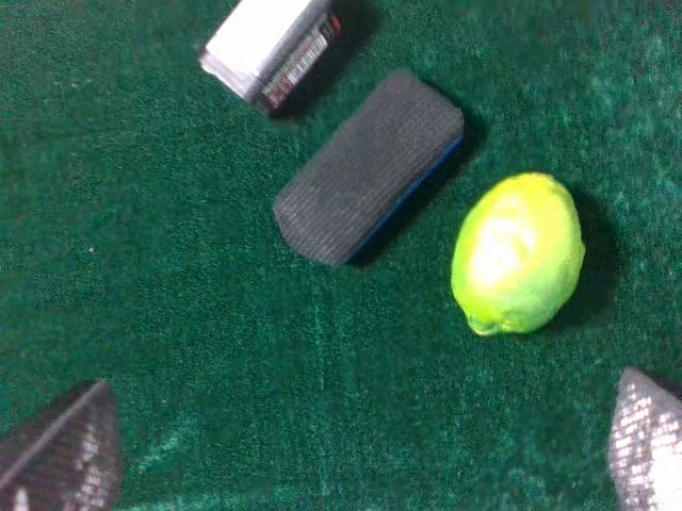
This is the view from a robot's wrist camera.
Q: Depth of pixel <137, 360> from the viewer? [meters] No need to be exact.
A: 0.41
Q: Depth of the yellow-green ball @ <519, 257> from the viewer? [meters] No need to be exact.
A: 0.31
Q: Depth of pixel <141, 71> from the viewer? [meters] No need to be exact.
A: 0.42
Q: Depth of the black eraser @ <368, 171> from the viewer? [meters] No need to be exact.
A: 0.36
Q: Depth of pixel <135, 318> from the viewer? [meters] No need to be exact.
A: 0.42
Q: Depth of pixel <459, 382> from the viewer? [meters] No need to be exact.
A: 0.38
